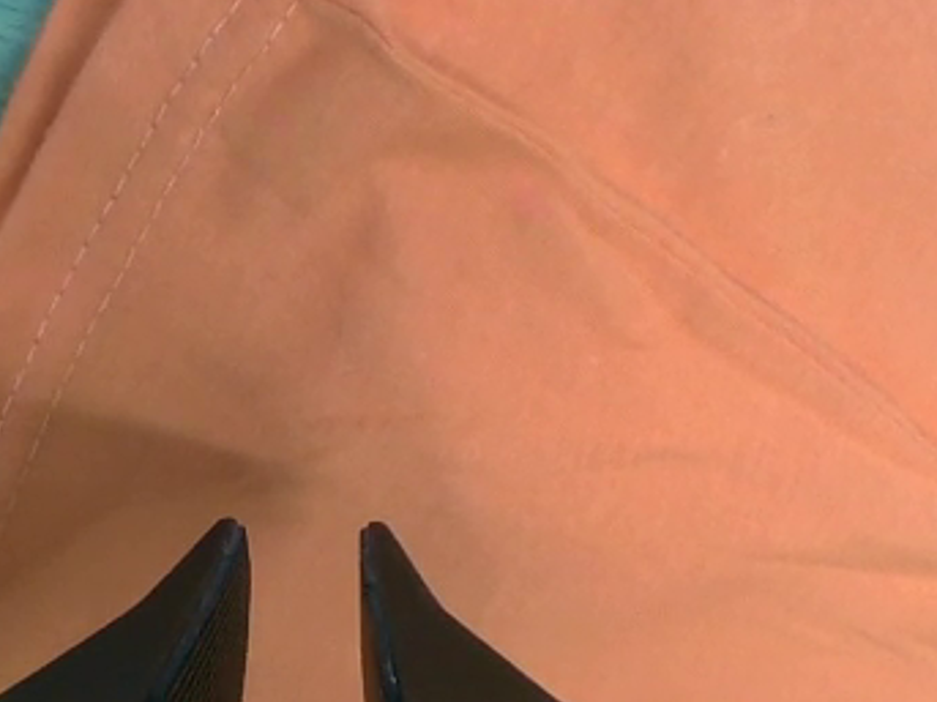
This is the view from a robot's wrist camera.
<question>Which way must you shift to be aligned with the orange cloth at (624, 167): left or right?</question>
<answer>right</answer>
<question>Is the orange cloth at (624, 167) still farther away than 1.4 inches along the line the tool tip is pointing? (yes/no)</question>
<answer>yes</answer>
